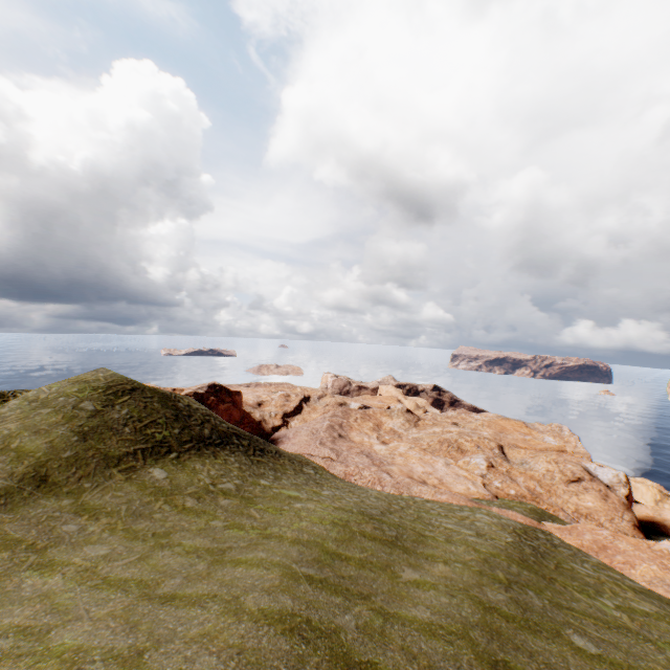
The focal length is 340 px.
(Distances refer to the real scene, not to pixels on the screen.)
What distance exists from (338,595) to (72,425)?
63.8 ft

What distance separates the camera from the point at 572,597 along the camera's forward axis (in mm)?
14781

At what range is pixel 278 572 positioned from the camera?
450 inches

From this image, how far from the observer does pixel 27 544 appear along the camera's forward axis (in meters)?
13.0

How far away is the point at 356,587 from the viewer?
37.9 feet

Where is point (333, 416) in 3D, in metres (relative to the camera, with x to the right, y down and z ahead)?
(-0.26, 13.24, 54.66)

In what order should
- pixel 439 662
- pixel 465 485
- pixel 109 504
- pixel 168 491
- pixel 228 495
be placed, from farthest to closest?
1. pixel 465 485
2. pixel 228 495
3. pixel 168 491
4. pixel 109 504
5. pixel 439 662

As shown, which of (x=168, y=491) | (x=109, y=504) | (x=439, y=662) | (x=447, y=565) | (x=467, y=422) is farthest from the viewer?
(x=467, y=422)

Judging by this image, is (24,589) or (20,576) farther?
(20,576)

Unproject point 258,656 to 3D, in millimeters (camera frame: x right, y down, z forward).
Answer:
(-1531, 6404, 6664)

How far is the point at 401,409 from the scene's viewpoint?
6100 centimetres

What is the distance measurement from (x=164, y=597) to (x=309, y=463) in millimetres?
27339

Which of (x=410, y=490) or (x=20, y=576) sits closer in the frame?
(x=20, y=576)

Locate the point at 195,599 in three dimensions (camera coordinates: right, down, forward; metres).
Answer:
(-3.91, 7.40, 9.38)

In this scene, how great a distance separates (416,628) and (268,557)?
575cm

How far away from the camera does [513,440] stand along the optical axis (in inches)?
2013

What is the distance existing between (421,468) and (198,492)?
2518cm

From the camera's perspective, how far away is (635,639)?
12.4 meters

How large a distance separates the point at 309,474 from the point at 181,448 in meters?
12.0

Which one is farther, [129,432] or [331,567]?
[129,432]

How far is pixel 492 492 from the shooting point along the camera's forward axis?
34344 millimetres

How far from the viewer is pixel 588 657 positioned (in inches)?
412

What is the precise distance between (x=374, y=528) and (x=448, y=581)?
522 centimetres
